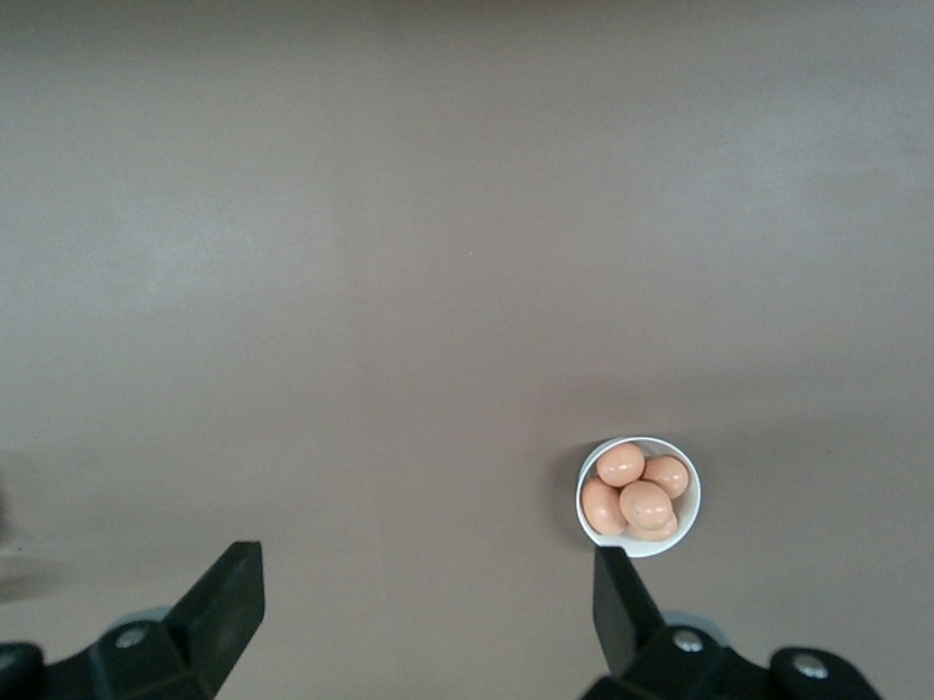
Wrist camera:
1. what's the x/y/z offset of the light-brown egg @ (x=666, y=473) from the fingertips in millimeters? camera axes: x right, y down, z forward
[195, 54, 367]
